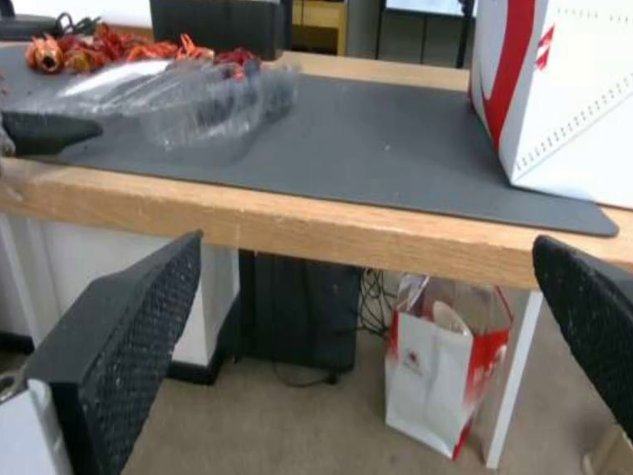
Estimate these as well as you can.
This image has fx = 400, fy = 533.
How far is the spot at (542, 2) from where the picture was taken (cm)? Depth: 28.3 centimetres.
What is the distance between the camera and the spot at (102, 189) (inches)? Roughly 11.2 inches from the viewpoint.
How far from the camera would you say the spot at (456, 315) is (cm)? Depth: 109.6 centimetres.
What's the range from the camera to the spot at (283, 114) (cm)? Somewhere near 44.7 centimetres.
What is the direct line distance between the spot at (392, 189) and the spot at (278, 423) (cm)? Approximately 95.1 centimetres.
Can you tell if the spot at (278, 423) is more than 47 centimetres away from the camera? yes
